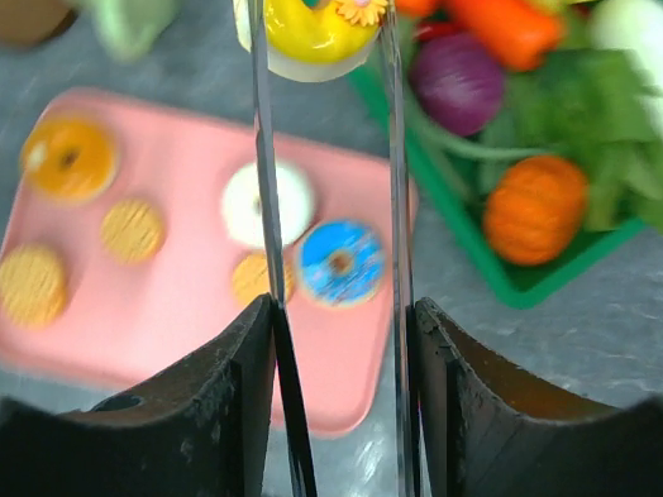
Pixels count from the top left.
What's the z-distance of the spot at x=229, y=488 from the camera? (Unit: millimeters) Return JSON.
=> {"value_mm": 88}
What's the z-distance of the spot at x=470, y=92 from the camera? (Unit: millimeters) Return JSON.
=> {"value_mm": 343}
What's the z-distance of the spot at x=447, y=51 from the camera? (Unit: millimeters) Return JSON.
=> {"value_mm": 348}
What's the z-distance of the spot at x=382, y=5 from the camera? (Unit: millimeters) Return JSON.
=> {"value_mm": 152}
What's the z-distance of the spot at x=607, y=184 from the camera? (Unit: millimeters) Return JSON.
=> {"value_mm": 337}
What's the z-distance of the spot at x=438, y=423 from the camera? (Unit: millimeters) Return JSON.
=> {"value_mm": 110}
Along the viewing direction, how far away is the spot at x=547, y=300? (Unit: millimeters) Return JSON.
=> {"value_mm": 400}
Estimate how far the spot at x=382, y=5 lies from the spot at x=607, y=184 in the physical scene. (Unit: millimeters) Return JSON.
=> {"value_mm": 258}
